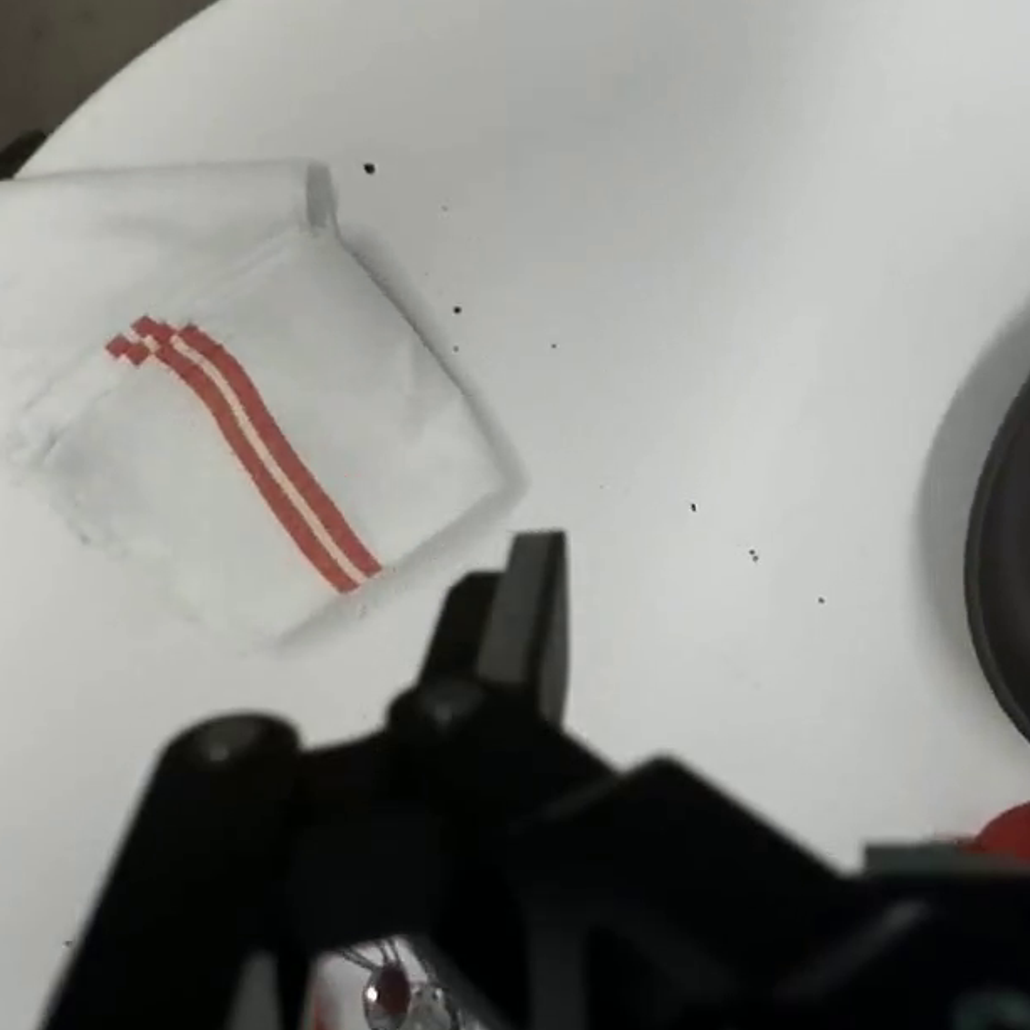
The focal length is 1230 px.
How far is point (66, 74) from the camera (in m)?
1.251
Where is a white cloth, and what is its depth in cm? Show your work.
Position in the image: (244, 439)
Opposite edges: (80, 173), (338, 597)
Span in the image = √((338 - 80)² + (597 - 173)²) = 496 px
Actual span ≈ 21.8 cm
Depth = focal length × actual span / span in the image = 1230 × 21.8 / 496 = 54.1 cm
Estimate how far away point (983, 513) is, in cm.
56.2
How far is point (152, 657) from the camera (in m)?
0.625
